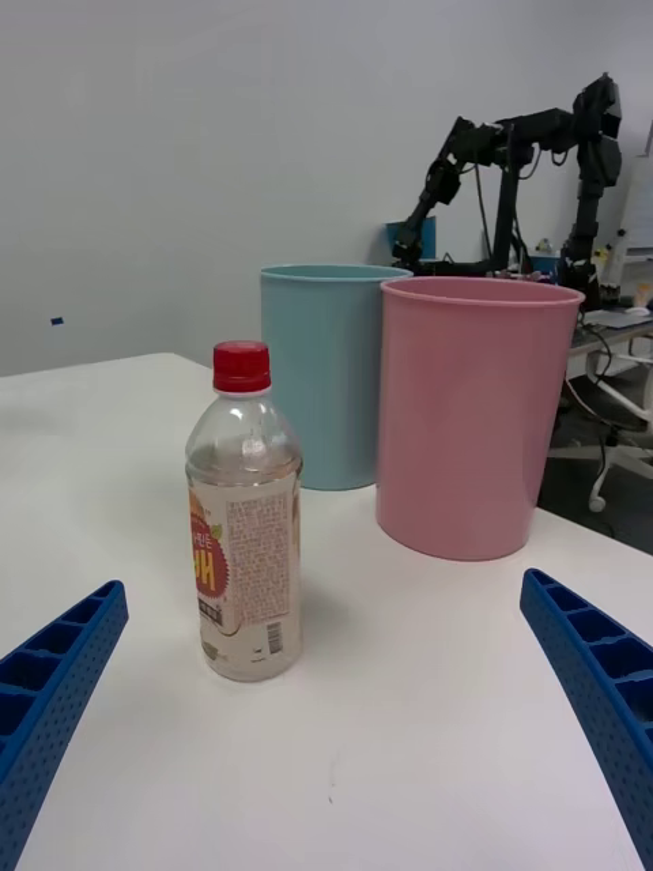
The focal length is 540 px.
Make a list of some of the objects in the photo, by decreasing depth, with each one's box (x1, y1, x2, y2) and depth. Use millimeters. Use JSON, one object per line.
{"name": "white office chair", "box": [548, 352, 653, 513], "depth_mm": 2367}
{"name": "light blue bin", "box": [261, 264, 411, 490], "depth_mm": 503}
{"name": "pink bin", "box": [377, 278, 584, 561], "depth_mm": 393}
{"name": "plastic bottle", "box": [186, 342, 302, 682], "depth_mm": 285}

